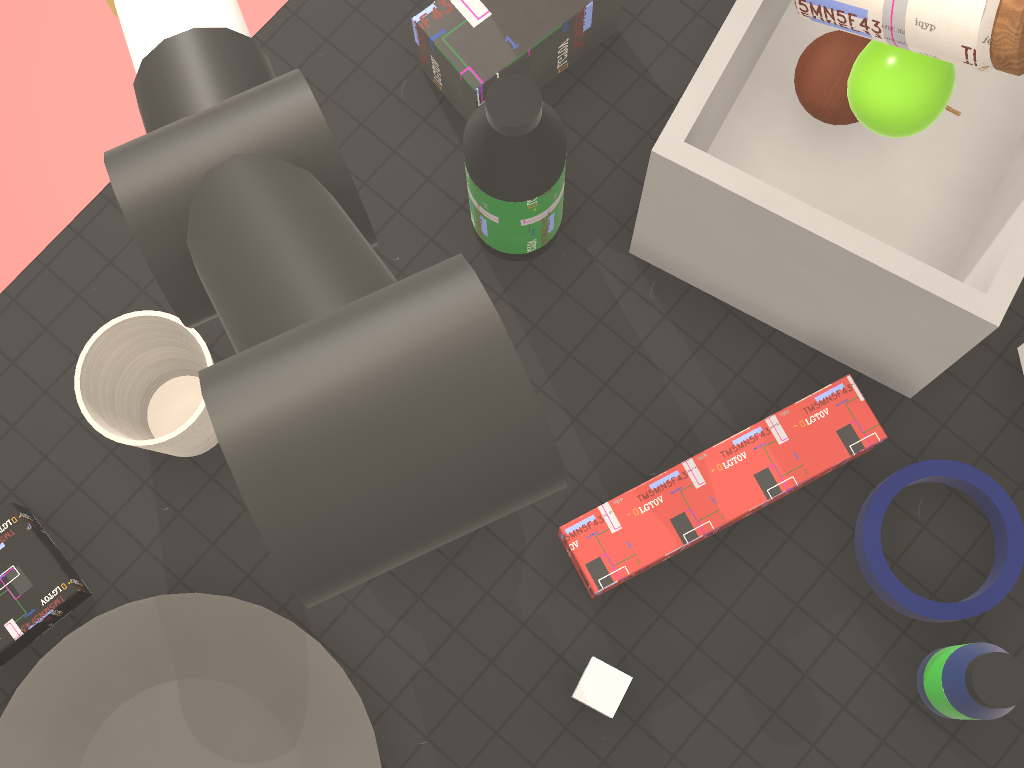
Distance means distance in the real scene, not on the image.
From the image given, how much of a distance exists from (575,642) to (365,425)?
50.9cm

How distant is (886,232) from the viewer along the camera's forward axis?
90.1 centimetres

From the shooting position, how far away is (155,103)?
0.552 metres

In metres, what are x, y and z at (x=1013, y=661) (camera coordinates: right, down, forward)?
(0.271, 0.150, 0.757)

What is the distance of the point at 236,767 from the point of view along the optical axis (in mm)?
830

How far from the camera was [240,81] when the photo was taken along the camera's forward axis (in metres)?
0.549

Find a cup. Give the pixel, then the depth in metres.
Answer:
(146, 384), 0.867 metres

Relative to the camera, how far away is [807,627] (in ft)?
2.784

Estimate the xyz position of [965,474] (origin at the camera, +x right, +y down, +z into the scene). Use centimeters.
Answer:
(27.4, 5.5, 84.4)

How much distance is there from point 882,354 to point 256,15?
1.305 m

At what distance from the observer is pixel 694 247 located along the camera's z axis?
835mm

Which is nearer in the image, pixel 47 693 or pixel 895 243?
pixel 47 693

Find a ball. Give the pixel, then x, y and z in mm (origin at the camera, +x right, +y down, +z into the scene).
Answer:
[828, 76], at (196, -191, 868)

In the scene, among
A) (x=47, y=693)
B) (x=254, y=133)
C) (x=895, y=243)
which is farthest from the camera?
(x=895, y=243)

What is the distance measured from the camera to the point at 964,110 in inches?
36.21

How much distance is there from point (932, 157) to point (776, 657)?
0.340 meters

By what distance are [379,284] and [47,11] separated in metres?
1.667

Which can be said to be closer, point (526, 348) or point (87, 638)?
point (87, 638)

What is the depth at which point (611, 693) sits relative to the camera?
81.6cm
